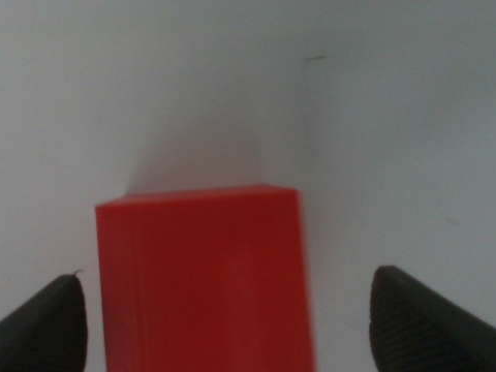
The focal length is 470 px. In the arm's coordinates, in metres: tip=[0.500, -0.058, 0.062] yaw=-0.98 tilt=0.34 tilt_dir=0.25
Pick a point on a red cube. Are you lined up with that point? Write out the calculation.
Red cube: pixel (203, 278)
Spot straight below the gripper: (219, 292)
Gap right in the picture: about -0.005 m
Gap up in the picture: about 0.005 m
Picture right, in the arm's axes = (cos(yaw), sin(yaw)) = (cos(-0.98), sin(-0.98)) = (0.557, -0.830)
Picture up, in the arm's axes = (-sin(yaw), cos(yaw)) = (0.830, 0.557)
Move = gap right * picture right + gap up * picture up = -0.005 * (0.557, -0.830) + 0.005 * (0.830, 0.557) = (0.001, 0.007) m
Goal = tip + move = (0.500, -0.058) + (0.001, 0.007) = (0.501, -0.051) m
Length of the move = sqrt(0.001^2 + 0.007^2) = 0.007 m
Lined up (within 0.02 m)? 0.007 < 0.02, so yes
